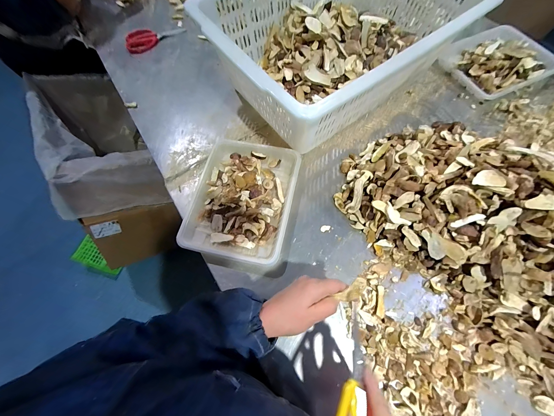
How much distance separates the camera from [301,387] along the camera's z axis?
0.378 meters

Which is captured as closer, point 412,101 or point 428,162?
point 428,162

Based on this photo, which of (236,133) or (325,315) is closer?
(325,315)

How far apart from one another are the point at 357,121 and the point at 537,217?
37.8 centimetres

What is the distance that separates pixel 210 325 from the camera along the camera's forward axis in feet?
1.032

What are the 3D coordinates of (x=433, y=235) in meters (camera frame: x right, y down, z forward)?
(0.267, 0.047, 0.401)

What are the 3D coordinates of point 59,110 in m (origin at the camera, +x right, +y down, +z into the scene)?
(-0.626, -0.280, 0.674)

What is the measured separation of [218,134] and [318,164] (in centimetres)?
25.5

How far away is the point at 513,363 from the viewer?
0.377m

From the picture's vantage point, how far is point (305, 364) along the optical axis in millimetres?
392

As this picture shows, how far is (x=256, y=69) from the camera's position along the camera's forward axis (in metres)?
0.400

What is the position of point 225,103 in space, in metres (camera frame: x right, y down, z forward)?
(-0.134, -0.271, 0.608)

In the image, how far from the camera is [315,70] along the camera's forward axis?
21.55 inches

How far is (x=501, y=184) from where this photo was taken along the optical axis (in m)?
0.364

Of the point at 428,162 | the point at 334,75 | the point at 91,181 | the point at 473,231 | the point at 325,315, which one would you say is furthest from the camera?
the point at 91,181

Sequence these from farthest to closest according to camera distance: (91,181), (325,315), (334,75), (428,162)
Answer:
(91,181) > (334,75) > (428,162) > (325,315)

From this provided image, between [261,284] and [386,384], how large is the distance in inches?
10.02

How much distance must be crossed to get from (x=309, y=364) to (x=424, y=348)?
0.196 meters

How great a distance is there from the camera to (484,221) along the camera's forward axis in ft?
1.227

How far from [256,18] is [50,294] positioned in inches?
62.54

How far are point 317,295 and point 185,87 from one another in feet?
2.042

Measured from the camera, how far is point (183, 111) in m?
0.605
